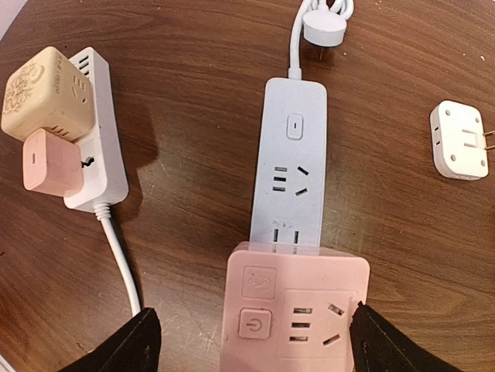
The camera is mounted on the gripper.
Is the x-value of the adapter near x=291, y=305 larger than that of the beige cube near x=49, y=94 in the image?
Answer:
Yes.
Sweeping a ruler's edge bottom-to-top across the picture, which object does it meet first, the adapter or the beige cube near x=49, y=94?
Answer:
The adapter.
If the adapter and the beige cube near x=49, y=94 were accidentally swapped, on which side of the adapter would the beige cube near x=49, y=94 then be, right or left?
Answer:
Right.
